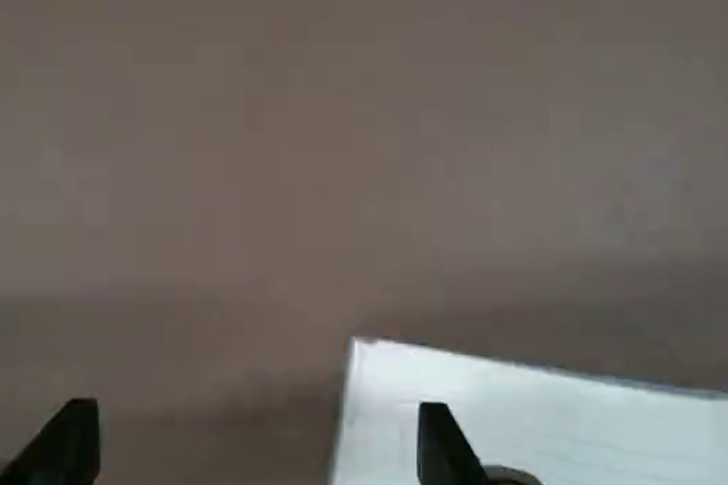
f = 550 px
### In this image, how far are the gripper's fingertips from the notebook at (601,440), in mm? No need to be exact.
It measures 145 millimeters.

